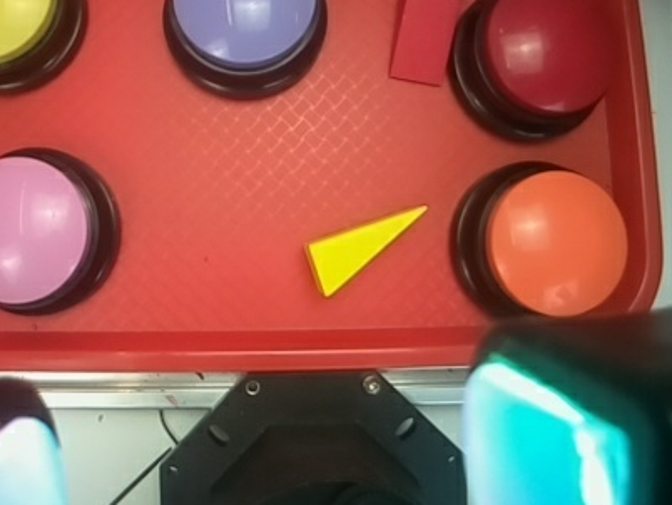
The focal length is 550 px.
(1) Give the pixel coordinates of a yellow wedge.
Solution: <361, 251>
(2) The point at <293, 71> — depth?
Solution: 280 millimetres
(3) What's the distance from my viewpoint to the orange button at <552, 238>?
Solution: 274 millimetres
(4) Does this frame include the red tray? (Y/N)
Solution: Y
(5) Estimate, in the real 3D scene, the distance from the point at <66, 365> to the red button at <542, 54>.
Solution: 284 millimetres
